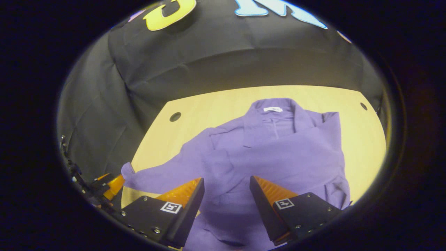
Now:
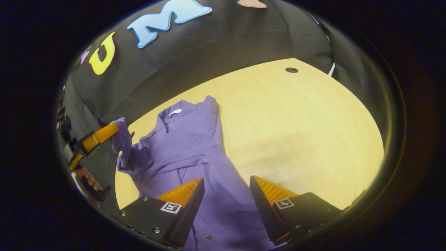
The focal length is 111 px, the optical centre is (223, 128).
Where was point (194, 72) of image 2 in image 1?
[291, 71]
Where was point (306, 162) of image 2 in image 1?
out of view
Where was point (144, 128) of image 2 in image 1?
[201, 114]
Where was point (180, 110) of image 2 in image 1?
[281, 109]
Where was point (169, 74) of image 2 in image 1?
[264, 59]
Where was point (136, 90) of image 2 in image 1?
[204, 61]
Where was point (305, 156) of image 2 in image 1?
out of view
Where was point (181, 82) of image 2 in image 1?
[272, 74]
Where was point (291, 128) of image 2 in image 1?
out of view
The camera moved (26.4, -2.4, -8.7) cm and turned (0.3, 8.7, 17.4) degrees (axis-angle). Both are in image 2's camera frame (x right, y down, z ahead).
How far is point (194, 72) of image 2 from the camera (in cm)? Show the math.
In image 1: (291, 71)
Lens distortion: too large to triangulate
Depth by eye ≈ 44.7 cm
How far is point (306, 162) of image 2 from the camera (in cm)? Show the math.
In image 1: out of view, so can't triangulate
Depth by eye ≈ 16.0 cm
